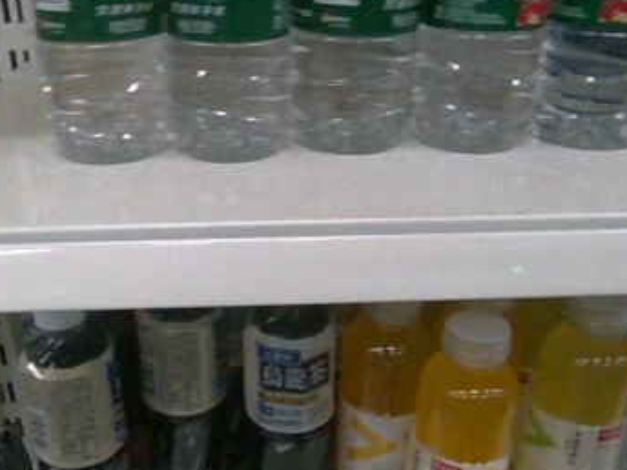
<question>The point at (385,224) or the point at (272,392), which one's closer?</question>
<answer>point at (385,224)</answer>
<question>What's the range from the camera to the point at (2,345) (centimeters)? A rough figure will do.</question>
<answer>72</answer>
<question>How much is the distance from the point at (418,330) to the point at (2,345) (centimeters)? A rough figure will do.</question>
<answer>45</answer>
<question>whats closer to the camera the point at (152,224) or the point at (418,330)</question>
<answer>point at (152,224)</answer>
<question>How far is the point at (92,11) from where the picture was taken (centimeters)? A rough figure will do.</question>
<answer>34</answer>
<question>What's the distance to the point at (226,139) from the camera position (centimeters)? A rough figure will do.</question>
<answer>38</answer>
